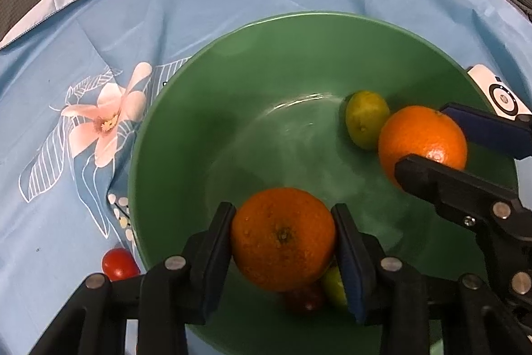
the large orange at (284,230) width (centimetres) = 3.8
